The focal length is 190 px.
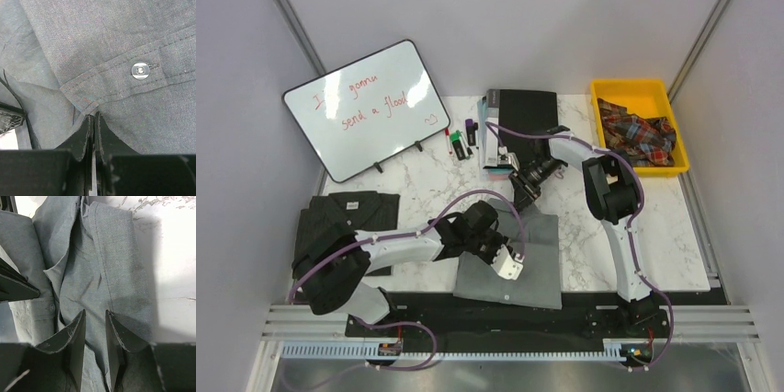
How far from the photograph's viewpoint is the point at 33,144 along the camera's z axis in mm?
232

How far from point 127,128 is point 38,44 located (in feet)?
0.340

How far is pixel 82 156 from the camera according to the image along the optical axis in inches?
2.76

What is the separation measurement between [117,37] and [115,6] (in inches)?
0.72

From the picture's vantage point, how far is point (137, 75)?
0.119m

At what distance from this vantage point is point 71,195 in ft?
0.145

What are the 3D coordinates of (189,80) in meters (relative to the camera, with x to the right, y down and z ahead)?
(0.054, -0.010, 0.109)

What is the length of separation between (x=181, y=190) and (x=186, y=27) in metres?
0.095

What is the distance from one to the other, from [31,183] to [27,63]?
15.9 centimetres

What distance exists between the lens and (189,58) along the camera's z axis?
10.3cm

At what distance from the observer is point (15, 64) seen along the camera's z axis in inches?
7.03

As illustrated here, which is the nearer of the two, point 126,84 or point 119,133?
point 126,84

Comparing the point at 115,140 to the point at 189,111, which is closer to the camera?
the point at 115,140

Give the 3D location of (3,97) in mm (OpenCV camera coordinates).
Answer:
(-123, -1, 239)

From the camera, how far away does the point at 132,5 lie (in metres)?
0.111

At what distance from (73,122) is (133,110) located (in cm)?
6.9

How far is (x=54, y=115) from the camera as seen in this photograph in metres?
0.191

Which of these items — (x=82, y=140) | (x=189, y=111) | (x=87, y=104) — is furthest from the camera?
(x=87, y=104)

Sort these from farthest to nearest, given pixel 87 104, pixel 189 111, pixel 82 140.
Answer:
pixel 87 104 → pixel 189 111 → pixel 82 140

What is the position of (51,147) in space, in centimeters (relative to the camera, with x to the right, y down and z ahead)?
(-5.3, 5.5, 20.8)

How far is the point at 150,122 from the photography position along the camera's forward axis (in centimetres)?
13.1

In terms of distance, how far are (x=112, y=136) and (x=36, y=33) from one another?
0.096m
